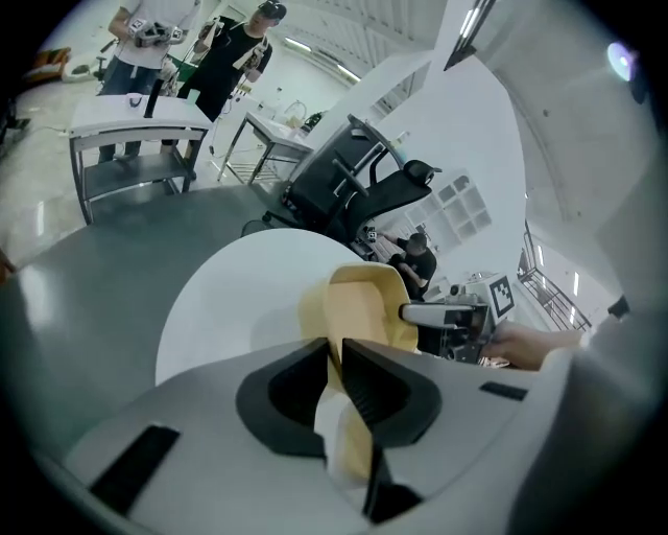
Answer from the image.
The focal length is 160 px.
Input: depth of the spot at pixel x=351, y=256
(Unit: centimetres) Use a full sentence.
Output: The z-distance from the camera to the spot at pixel x=351, y=256 is 38.9 centimetres.
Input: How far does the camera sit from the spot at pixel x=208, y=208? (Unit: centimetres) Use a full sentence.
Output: In camera coordinates, the spot at pixel x=208, y=208 has a depth of 87.4 centimetres.
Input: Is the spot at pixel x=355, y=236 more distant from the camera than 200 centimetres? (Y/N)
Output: N
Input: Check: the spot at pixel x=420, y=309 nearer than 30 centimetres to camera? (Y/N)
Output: Y
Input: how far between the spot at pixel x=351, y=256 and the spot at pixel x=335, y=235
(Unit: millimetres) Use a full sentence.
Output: The actual distance between the spot at pixel x=351, y=256 and the spot at pixel x=335, y=235 is close to 641 millimetres.
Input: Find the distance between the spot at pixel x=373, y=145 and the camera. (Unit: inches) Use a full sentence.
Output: The camera is separated from the spot at pixel x=373, y=145 by 42.5 inches.
